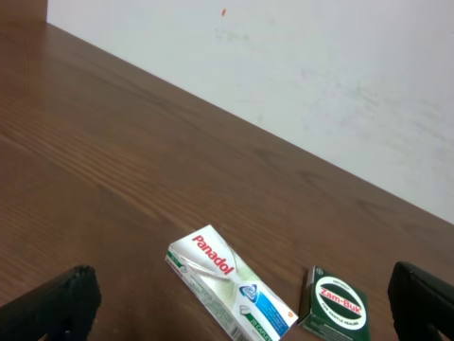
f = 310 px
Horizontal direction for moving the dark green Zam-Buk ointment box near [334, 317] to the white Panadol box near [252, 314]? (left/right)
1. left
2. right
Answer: 1
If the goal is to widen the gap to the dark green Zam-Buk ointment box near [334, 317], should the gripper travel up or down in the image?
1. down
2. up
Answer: 2
